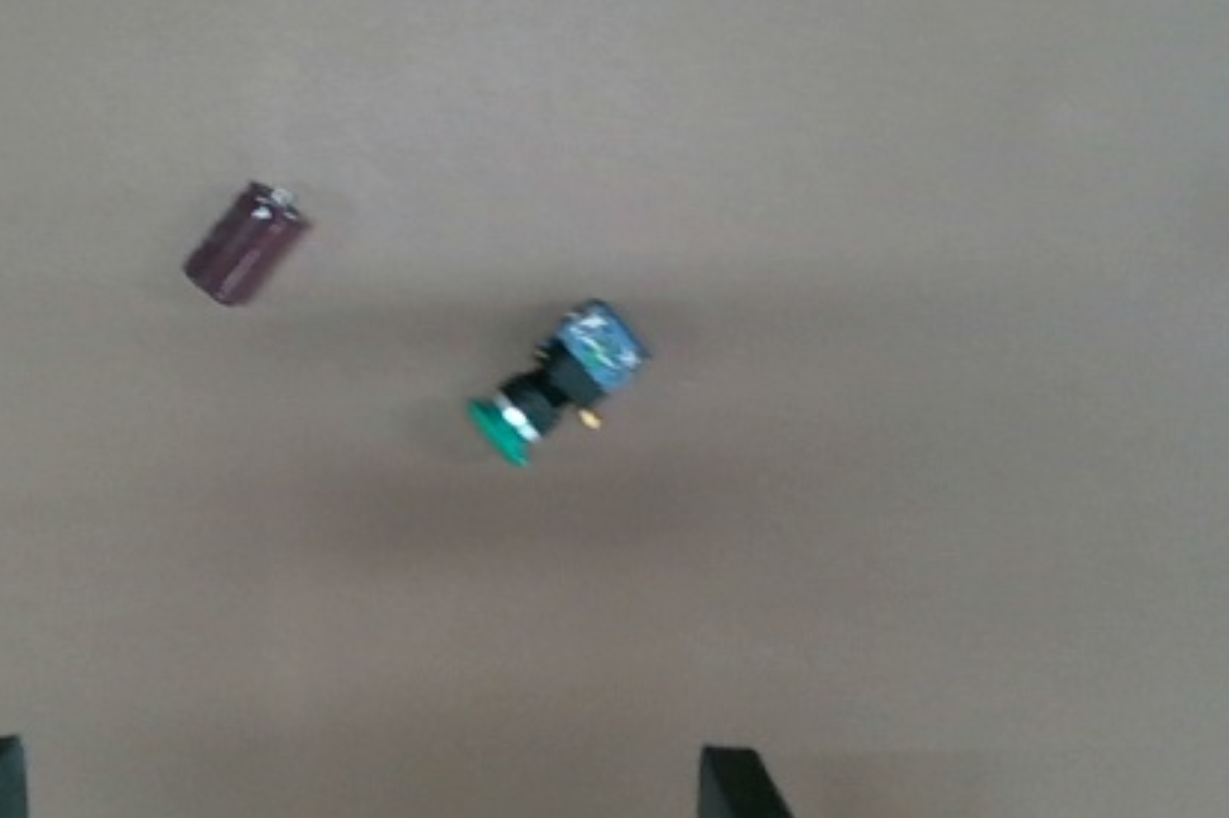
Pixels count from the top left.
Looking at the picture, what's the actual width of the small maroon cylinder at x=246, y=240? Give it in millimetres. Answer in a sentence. For the small maroon cylinder at x=246, y=240, the width is 32 millimetres.
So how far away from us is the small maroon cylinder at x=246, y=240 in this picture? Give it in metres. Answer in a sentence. The estimated depth of the small maroon cylinder at x=246, y=240 from the camera is 0.499 metres.
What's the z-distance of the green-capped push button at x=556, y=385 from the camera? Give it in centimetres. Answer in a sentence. Relative to the camera, the green-capped push button at x=556, y=385 sits at a depth of 50.3 centimetres.
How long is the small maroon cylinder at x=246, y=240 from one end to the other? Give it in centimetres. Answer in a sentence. Judging from the image, the small maroon cylinder at x=246, y=240 is about 5.6 centimetres long.
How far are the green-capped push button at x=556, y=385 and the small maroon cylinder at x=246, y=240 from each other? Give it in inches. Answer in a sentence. The Euclidean distance from the green-capped push button at x=556, y=385 to the small maroon cylinder at x=246, y=240 measures 5.9 inches.
